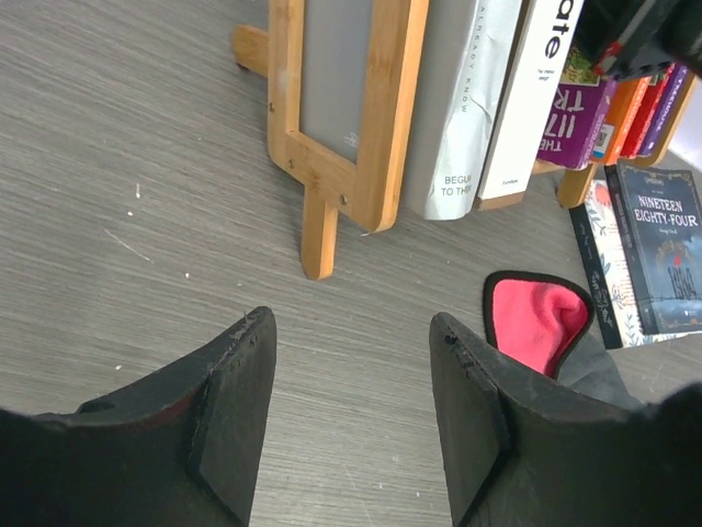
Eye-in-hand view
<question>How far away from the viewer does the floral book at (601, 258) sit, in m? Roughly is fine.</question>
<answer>0.52 meters</answer>
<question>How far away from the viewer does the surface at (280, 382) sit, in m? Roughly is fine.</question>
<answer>0.34 meters</answer>
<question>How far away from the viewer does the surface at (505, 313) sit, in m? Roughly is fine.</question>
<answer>0.45 meters</answer>
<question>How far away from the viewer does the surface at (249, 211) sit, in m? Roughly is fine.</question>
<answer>0.36 meters</answer>
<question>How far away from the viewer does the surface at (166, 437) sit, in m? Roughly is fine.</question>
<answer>0.06 meters</answer>
